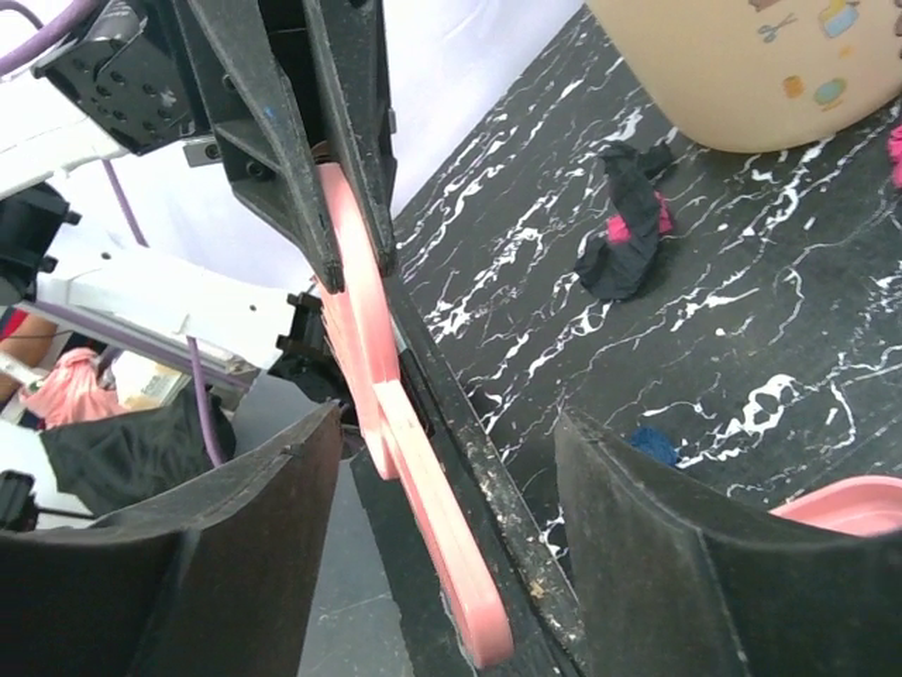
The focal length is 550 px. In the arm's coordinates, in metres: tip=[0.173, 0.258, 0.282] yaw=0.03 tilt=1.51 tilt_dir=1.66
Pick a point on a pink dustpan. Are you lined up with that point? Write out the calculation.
Pink dustpan: pixel (860, 507)
Where the gripper would land if it went straight down: (753, 586)
Offset right in the image ≈ 0.066 m
Offset up in the image ≈ 0.028 m
Image right, in the arm's axes = (cos(yaw), sin(yaw)) = (cos(0.03), sin(0.03)) = (1.000, 0.030)
Image up, in the arm's axes = (-sin(yaw), cos(yaw)) = (-0.030, 1.000)
Move = offset right · image right + offset up · image up = 0.066 · (1.000, 0.030) + 0.028 · (-0.030, 1.000) = (0.065, 0.030) m
New position = tip + move = (0.173, 0.258) + (0.065, 0.030) = (0.238, 0.288) m
Distance to move = √(0.065² + 0.030²) = 0.072 m
Lined up (within 0.02 m)? 0.072 ≥ 0.02, so no
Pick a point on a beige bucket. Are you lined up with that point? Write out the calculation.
Beige bucket: pixel (753, 76)
Where the gripper would land if it went straight down: (753, 586)
Offset right in the image ≈ 0.113 m
Offset up in the image ≈ 0.276 m
Image right, in the arm's axes = (cos(yaw), sin(yaw)) = (cos(0.03), sin(0.03)) = (1.000, 0.030)
Image up, in the arm's axes = (-sin(yaw), cos(yaw)) = (-0.030, 1.000)
Move = offset right · image right + offset up · image up = 0.113 · (1.000, 0.030) + 0.276 · (-0.030, 1.000) = (0.105, 0.279) m
New position = tip + move = (0.173, 0.258) + (0.105, 0.279) = (0.278, 0.537) m
Distance to move = √(0.105² + 0.279²) = 0.298 m
Lined up (within 0.02 m)? 0.298 ≥ 0.02, so no
